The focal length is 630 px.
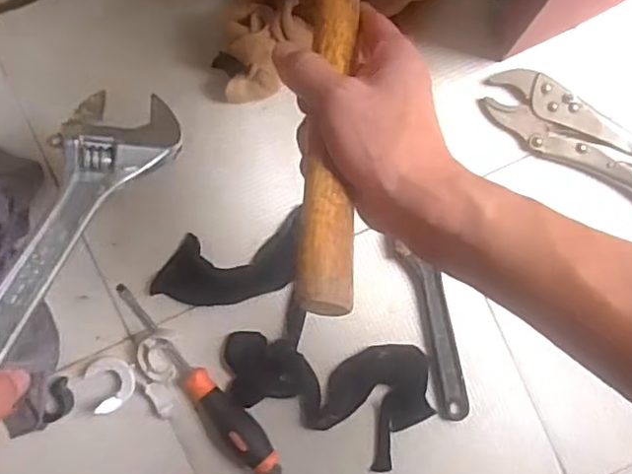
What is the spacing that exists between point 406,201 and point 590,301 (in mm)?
100

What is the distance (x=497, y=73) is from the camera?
550 mm

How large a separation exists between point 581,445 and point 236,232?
37.2cm

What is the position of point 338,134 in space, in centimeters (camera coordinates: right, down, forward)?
(1.4, -5.2, 32.4)

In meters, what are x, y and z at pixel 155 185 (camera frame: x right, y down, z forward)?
(-0.136, -0.045, 0.584)

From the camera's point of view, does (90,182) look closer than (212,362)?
Yes

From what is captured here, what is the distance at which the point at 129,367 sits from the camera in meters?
0.58

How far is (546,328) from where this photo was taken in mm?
315

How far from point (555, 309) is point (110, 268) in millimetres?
417

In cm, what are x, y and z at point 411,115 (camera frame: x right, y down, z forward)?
(5.1, -6.2, 32.2)

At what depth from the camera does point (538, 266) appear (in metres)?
0.29

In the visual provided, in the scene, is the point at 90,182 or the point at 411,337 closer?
the point at 90,182

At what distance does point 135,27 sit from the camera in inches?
23.12

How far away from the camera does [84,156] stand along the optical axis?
1.471 feet

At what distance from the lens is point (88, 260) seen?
592 mm

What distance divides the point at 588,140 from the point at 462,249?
300mm

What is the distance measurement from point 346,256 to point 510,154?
11.91 inches

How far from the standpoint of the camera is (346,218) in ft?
1.08

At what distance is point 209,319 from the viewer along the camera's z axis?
0.59 metres

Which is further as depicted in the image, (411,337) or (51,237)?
(411,337)

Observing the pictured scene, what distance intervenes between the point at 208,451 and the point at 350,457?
0.418 ft
